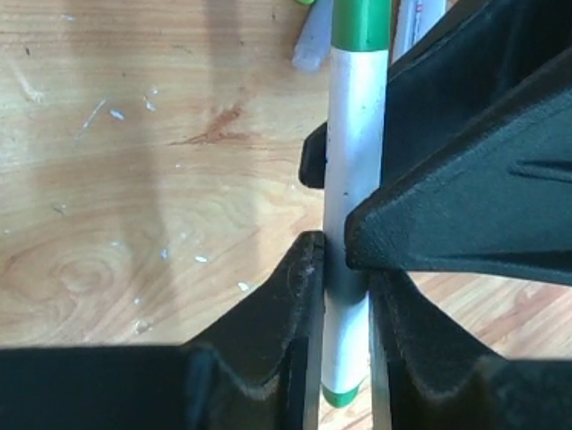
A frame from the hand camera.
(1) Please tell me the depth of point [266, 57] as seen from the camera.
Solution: Approx. 0.212 meters
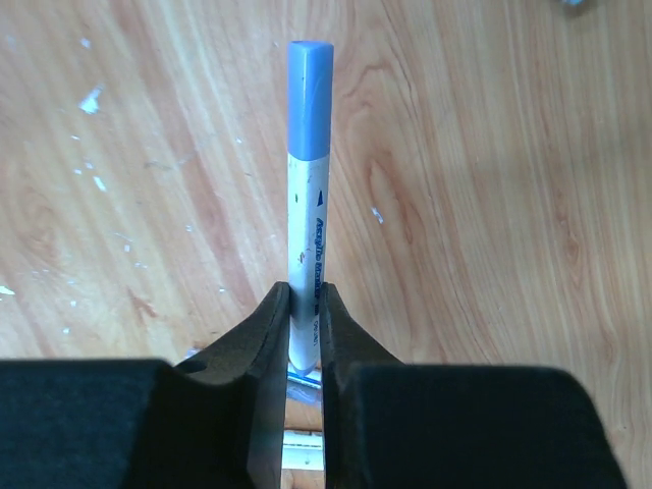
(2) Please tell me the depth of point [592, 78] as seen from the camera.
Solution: Approx. 0.178 meters
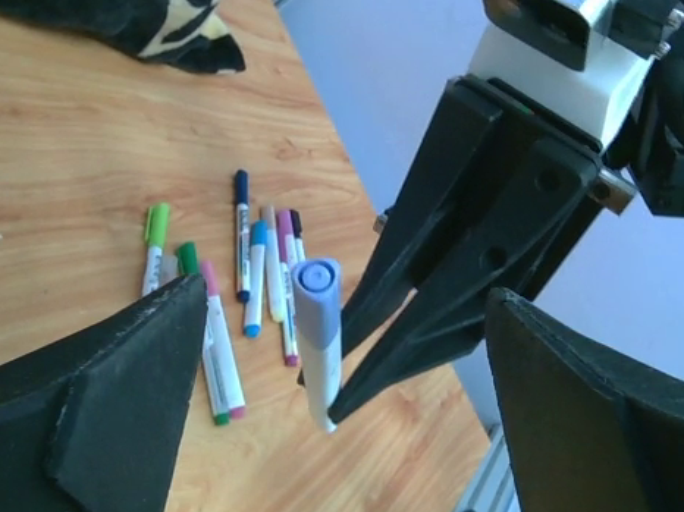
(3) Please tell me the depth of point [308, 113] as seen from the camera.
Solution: Approx. 0.759 meters
